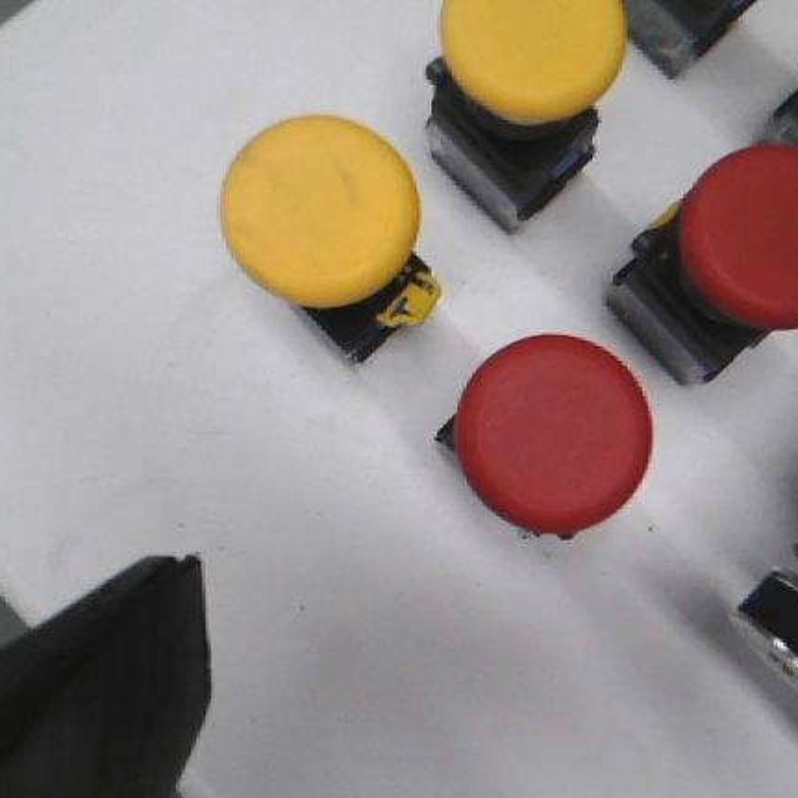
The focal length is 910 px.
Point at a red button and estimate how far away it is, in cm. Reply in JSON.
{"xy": [552, 417], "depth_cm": 17.4}
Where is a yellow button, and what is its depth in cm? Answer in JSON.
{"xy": [321, 208], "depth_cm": 17.4}
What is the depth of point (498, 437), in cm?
17.3
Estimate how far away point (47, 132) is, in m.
0.246
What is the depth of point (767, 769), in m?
0.239
